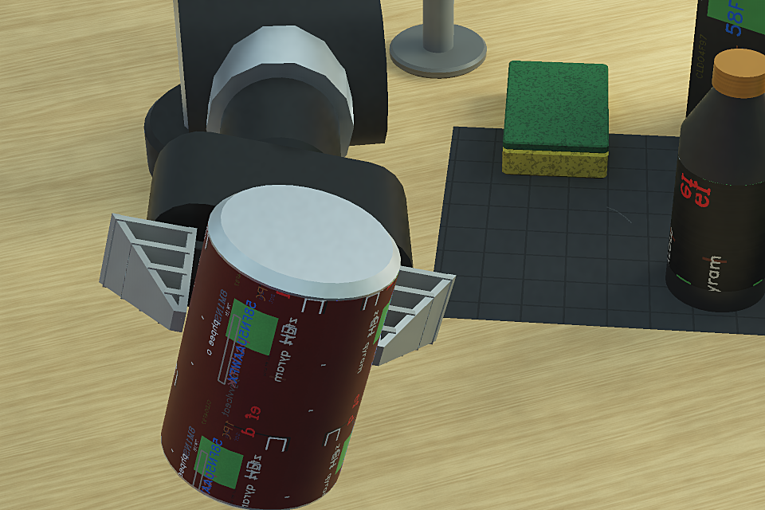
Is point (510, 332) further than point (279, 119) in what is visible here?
Yes

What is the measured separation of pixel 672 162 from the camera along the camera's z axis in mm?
1150

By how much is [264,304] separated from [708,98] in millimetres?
404

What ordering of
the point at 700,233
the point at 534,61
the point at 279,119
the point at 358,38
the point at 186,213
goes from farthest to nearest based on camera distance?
1. the point at 534,61
2. the point at 700,233
3. the point at 358,38
4. the point at 279,119
5. the point at 186,213

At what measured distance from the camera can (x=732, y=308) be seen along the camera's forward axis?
1.025 m

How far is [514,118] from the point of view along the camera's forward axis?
1.147 meters

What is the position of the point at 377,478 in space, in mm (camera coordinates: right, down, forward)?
(-3, 114, 921)

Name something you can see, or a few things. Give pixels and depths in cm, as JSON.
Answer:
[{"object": "bottle", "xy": [721, 191], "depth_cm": 97.8}]

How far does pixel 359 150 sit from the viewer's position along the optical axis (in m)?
1.166

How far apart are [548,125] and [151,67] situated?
0.294 metres

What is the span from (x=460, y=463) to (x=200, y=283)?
0.294m

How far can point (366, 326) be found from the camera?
66.7 centimetres

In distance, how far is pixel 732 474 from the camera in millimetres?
920

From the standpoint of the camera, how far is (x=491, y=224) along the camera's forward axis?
3.603 feet

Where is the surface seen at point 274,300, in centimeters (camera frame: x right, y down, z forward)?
(-3.9, 1.6, 64.8)

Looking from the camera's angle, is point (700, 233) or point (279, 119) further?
point (700, 233)

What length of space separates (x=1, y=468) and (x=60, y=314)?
5.06 inches

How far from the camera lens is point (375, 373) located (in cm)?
98.7
